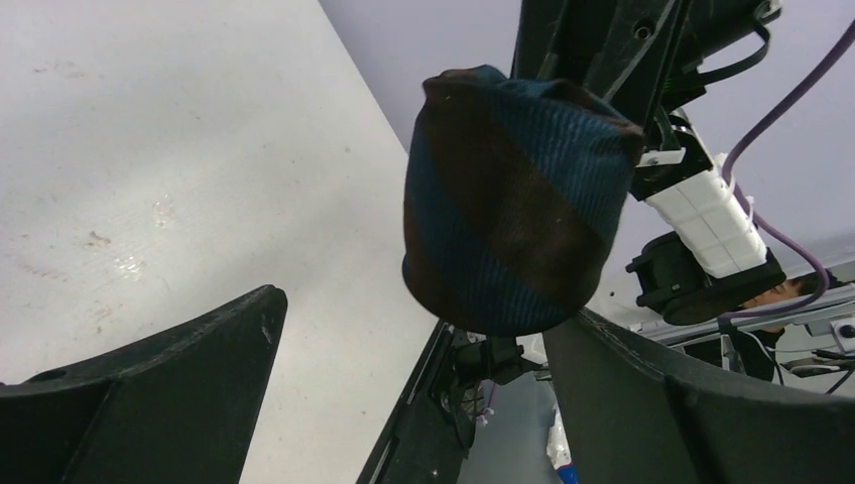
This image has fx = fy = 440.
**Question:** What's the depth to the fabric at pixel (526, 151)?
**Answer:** 93 millimeters.

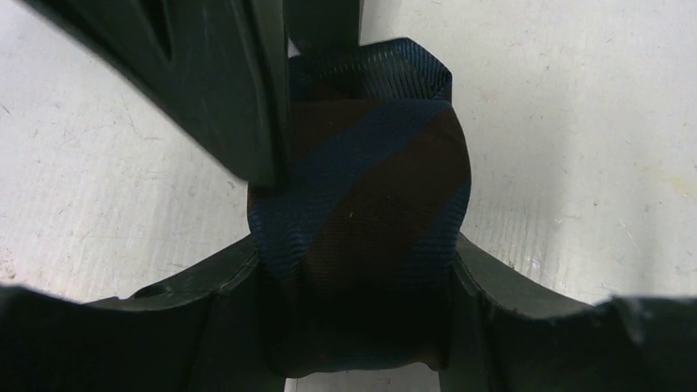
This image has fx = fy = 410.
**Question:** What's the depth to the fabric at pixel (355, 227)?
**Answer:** 95 millimeters.

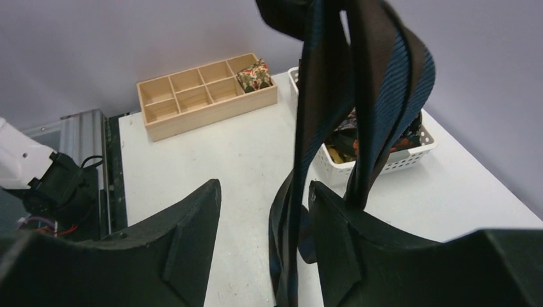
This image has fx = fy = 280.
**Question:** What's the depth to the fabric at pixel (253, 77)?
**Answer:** 643 millimeters.

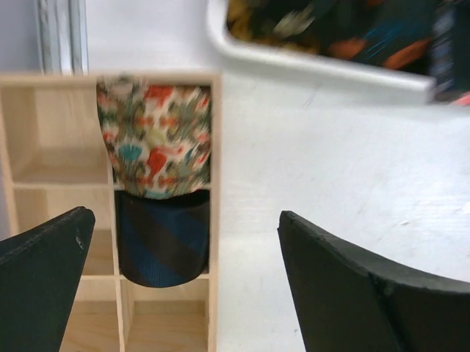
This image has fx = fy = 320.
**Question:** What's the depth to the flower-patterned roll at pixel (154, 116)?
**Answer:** 190 millimeters.

